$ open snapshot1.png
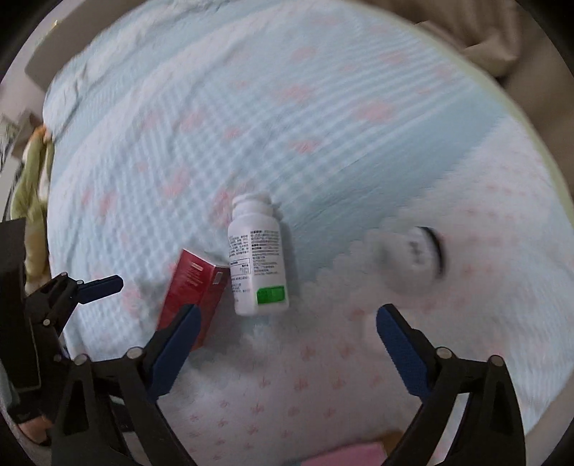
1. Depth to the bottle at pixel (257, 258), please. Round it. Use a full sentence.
Looking through the camera, the bottle at pixel (257, 258) is about 18 centimeters away.
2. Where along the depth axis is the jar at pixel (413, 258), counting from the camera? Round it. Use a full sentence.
The jar at pixel (413, 258) has a depth from the camera of 16 centimeters.
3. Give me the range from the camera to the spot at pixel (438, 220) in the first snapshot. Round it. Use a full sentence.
Looking through the camera, the spot at pixel (438, 220) in the first snapshot is about 19 centimeters away.
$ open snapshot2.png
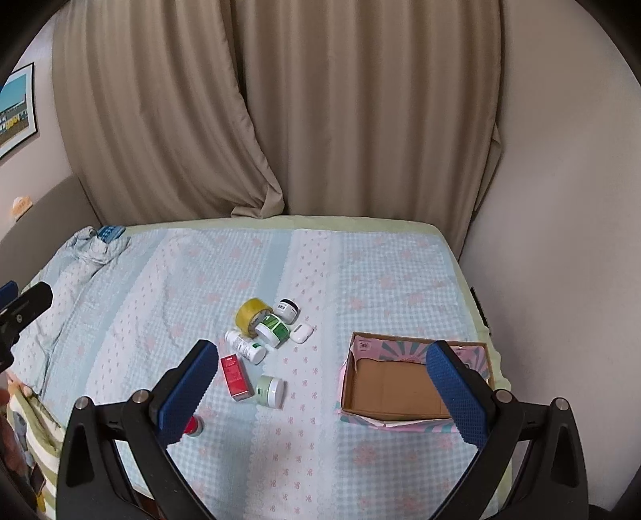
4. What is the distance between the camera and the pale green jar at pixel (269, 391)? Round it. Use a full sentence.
Along the camera's viewing axis, the pale green jar at pixel (269, 391) is 47 centimeters out.
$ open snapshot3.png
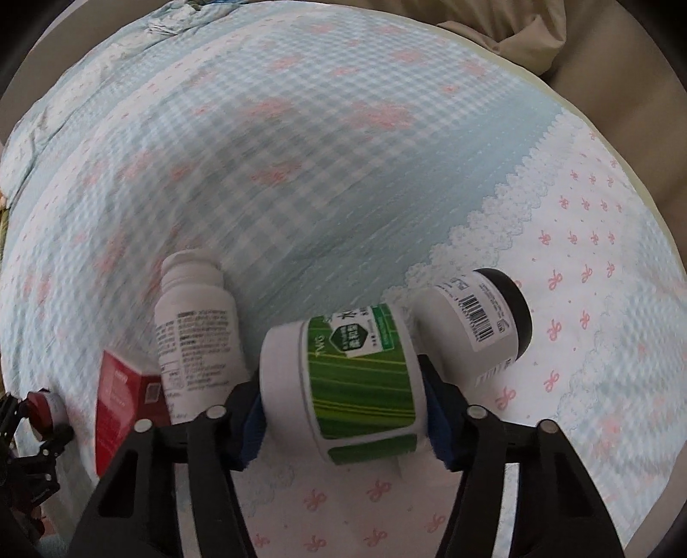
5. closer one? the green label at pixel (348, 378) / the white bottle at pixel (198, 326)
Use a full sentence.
Between the green label at pixel (348, 378) and the white bottle at pixel (198, 326), the one that comes first in depth is the green label.
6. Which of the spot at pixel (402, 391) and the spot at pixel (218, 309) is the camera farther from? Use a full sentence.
Given the spot at pixel (402, 391) and the spot at pixel (218, 309), the farther one from the lens is the spot at pixel (218, 309).
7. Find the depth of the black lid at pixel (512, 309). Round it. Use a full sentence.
Measured from the camera, the black lid at pixel (512, 309) is 10 centimeters away.
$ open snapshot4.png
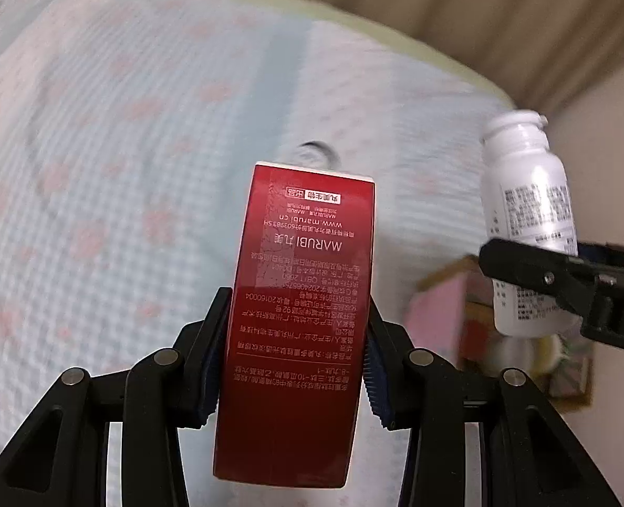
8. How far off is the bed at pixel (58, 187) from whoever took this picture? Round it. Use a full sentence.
The distance between the camera and the bed at pixel (58, 187) comes out to 32 centimeters.
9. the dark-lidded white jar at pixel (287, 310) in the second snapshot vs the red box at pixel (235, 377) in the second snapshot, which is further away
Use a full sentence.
Comparing the red box at pixel (235, 377) in the second snapshot and the dark-lidded white jar at pixel (287, 310) in the second snapshot, the more distant object is the dark-lidded white jar.
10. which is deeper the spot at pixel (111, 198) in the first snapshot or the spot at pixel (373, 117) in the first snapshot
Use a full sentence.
Between the spot at pixel (111, 198) in the first snapshot and the spot at pixel (373, 117) in the first snapshot, the object deeper in the scene is the spot at pixel (111, 198) in the first snapshot.
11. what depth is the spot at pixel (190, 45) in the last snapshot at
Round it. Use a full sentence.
From the lens, the spot at pixel (190, 45) in the last snapshot is about 43 centimeters away.
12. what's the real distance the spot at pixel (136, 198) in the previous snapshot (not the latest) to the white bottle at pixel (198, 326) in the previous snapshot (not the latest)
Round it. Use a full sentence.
In the real scene, the spot at pixel (136, 198) in the previous snapshot (not the latest) and the white bottle at pixel (198, 326) in the previous snapshot (not the latest) are separated by 16 centimeters, point to point.
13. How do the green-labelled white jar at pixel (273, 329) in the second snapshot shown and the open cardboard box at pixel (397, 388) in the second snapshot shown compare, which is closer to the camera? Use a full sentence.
Out of the green-labelled white jar at pixel (273, 329) in the second snapshot shown and the open cardboard box at pixel (397, 388) in the second snapshot shown, closest to the camera is the open cardboard box.
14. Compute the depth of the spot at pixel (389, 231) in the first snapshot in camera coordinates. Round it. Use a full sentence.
Relative to the camera, the spot at pixel (389, 231) in the first snapshot sits at a depth of 20 centimeters.
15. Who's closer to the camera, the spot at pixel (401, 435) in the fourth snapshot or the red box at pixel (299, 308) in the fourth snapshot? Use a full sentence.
Comparing how far the spot at pixel (401, 435) in the fourth snapshot and the red box at pixel (299, 308) in the fourth snapshot are from the camera, the nearer is the red box at pixel (299, 308) in the fourth snapshot.
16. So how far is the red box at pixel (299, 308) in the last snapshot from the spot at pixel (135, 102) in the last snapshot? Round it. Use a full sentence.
A string stretched from the red box at pixel (299, 308) in the last snapshot to the spot at pixel (135, 102) in the last snapshot would measure 44 centimeters.
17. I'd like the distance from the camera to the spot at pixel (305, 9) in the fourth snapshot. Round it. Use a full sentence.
Along the camera's viewing axis, the spot at pixel (305, 9) in the fourth snapshot is 52 centimeters out.
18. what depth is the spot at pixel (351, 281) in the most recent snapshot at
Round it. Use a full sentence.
The spot at pixel (351, 281) in the most recent snapshot appears at a camera distance of 10 centimeters.
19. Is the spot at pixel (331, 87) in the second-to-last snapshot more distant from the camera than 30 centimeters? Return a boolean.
False
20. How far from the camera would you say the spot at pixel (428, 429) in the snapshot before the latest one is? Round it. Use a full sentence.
The spot at pixel (428, 429) in the snapshot before the latest one sits 8 centimeters from the camera.
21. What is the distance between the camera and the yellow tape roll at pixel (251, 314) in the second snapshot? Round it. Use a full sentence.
The camera is separated from the yellow tape roll at pixel (251, 314) in the second snapshot by 57 centimeters.
